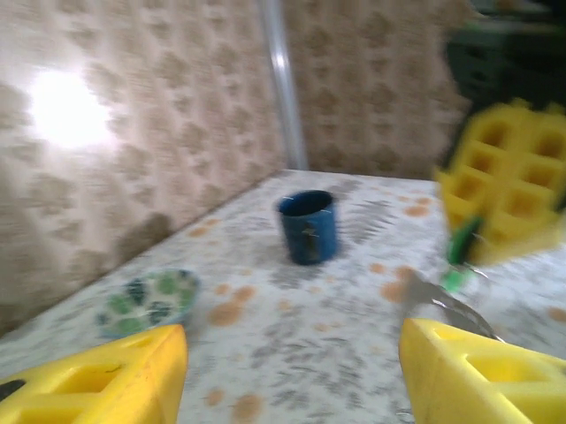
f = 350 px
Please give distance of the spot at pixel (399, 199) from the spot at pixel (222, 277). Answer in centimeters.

~35.9 cm

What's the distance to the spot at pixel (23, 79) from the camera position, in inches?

~18.9 in

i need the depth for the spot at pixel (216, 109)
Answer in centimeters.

~74.8 cm

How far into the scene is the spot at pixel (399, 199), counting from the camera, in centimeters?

~65.1 cm

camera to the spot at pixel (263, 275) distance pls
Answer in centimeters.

~51.0 cm

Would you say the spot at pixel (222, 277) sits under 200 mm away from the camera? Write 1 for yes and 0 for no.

0

